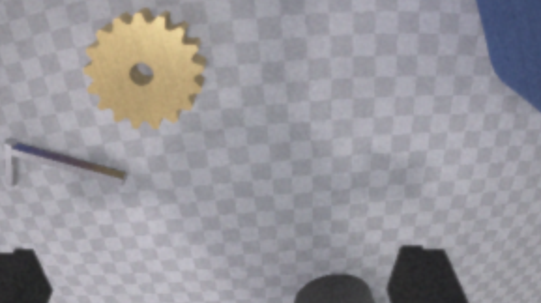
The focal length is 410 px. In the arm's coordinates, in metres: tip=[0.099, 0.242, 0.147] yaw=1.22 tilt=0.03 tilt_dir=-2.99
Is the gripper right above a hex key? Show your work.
Hex key: pixel (58, 161)
Spot straight below the gripper: (224, 148)
Offset right in the picture ≈ -0.075 m
Offset up in the picture ≈ -0.001 m
Picture right, in the arm's axes = (cos(yaw), sin(yaw)) = (cos(1.22), sin(1.22)) = (0.344, 0.939)
Picture up, in the arm's axes = (-sin(yaw), cos(yaw)) = (-0.939, 0.344)
Move = offset right · picture right + offset up · picture up = -0.075 · (0.344, 0.939) + (-0.001) · (-0.939, 0.344) = (-0.025, -0.071) m
Goal = tip + move = (0.099, 0.242) + (-0.025, -0.071) = (0.074, 0.171) m
Distance to move = √((-0.025)² + (-0.071)²) = 0.075 m
Lined up (within 0.02 m)? 0.075 ≥ 0.02, so no
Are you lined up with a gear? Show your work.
Gear: pixel (131, 83)
Spot straight below the gripper: (224, 148)
Offset right in the picture ≈ -0.033 m
Offset up in the picture ≈ 0.036 m
Picture right, in the arm's axes = (cos(yaw), sin(yaw)) = (cos(1.22), sin(1.22)) = (0.344, 0.939)
Picture up, in the arm's axes = (-sin(yaw), cos(yaw)) = (-0.939, 0.344)
Move = offset right · picture right + offset up · picture up = -0.033 · (0.344, 0.939) + 0.036 · (-0.939, 0.344) = (-0.045, -0.019) m
Goal = tip + move = (0.099, 0.242) + (-0.045, -0.019) = (0.054, 0.223) m
Distance to move = √((-0.045)² + (-0.019)²) = 0.049 m
Lined up (within 0.02 m)? 0.049 ≥ 0.02, so no
